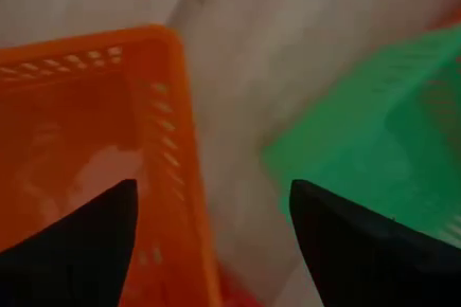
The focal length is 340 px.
If this photo were mirrored left to right, would the part of the green basket located at [407, 142] end up on the right half?
Answer: no
Bucketing x into two bins where bin 0 is the left half, which does the part of the green basket located at [407, 142] fall in, column 0 or column 1?
Answer: column 1
